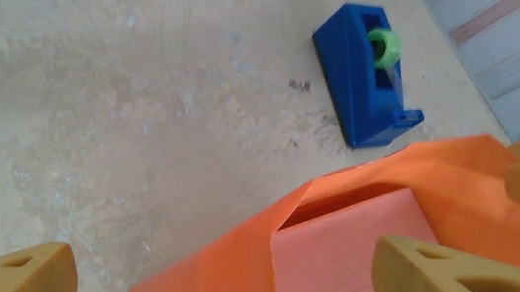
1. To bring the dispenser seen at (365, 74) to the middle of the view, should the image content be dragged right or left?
left
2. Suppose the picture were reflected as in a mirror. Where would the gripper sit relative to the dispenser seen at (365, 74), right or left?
right
